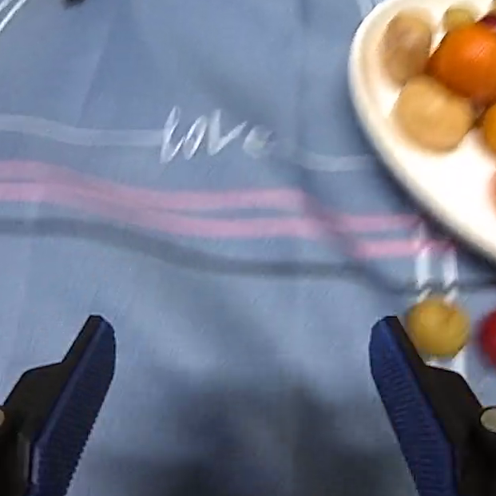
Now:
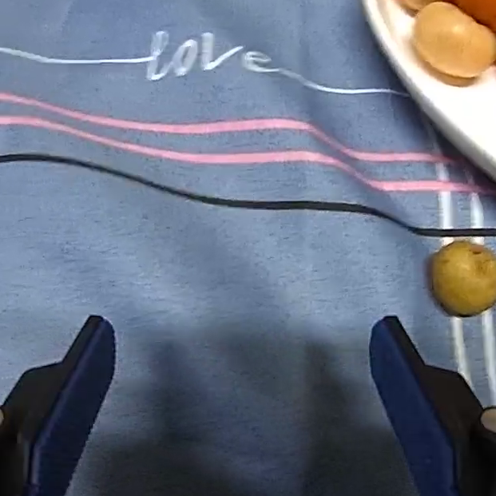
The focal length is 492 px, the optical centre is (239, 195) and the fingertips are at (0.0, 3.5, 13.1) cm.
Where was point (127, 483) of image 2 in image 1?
out of view
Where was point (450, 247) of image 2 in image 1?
[423, 303]
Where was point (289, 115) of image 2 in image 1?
[286, 185]
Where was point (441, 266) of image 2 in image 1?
[413, 321]
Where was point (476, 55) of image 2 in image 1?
[452, 128]
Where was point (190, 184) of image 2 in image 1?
[200, 249]
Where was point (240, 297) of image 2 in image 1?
[241, 351]
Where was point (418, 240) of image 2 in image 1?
[395, 298]
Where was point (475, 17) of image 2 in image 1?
[454, 89]
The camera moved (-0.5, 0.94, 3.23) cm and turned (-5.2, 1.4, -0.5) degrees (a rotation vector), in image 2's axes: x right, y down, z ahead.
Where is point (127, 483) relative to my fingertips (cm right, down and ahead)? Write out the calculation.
In image 1: out of view, so can't triangulate
Depth by eye ≈ 13.8 cm
Right of the camera ≈ -3.7 cm
Down from the camera ≈ 9.4 cm
From the fingertips = (right, down, depth) - fingertips = (-3.7, 9.4, 13.8) - (0.0, 3.5, 13.1) = (-3.7, 5.9, 0.7) cm
Would the fingertips close on that exact spot? no
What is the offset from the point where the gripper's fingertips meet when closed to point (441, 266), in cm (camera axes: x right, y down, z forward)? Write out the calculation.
In image 1: (413, 321)
Lens distortion: significant, but it mostly cancels in the depth
Without the rotation = (413, 321) rotated by (5.2, -1.4, 0.5) degrees = (396, 275)
Parallax in x = 396 - 441 = -45 px
Pixels from centre = 396 - 239 = 157 px
Depth = (focal length × move right - pixels from centre × move ahead) / parallax = (492 × (-0.5) - 157 × 3.23) / (-45) = (-246 - 507.11) / (-45) = -753.11 / (-45) = 16.7 cm
Right of the camera ≈ 7.3 cm
Down from the camera ≈ 2.6 cm
From the fingertips = (right, down, depth) - fingertips = (7.3, 2.6, 16.7) - (0.0, 3.5, 13.1) = (7.3, -0.9, 3.6) cm
Would the fingertips close on that exact spot? no
